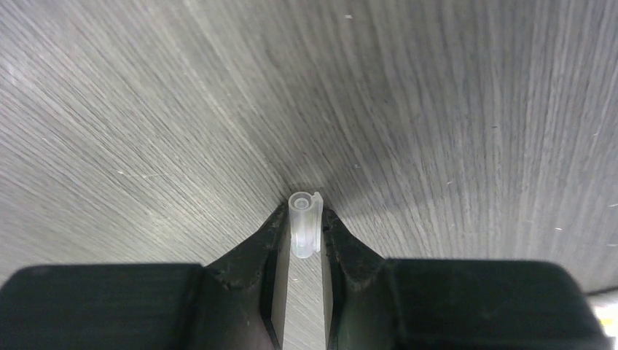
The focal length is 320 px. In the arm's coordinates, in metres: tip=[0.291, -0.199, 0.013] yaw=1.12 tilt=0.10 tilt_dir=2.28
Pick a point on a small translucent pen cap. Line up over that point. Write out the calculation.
Small translucent pen cap: pixel (305, 203)
Going straight down, the gripper lands at: (303, 214)
Offset right in the picture ≈ 0.000 m
Offset up in the picture ≈ 0.013 m
Picture right, in the arm's axes = (cos(yaw), sin(yaw)) = (cos(1.12), sin(1.12)) = (0.436, 0.900)
Picture up, in the arm's axes = (-sin(yaw), cos(yaw)) = (-0.900, 0.436)
Move = offset right × picture right + offset up × picture up = 0.000 × (0.436, 0.900) + 0.013 × (-0.900, 0.436) = (-0.012, 0.006) m
New position = tip + move = (0.291, -0.199) + (-0.012, 0.006) = (0.279, -0.193) m
Distance to move = √((-0.012)² + 0.006²) = 0.013 m
Lined up before moving (within 0.02 m)? 0.013 < 0.02, so yes
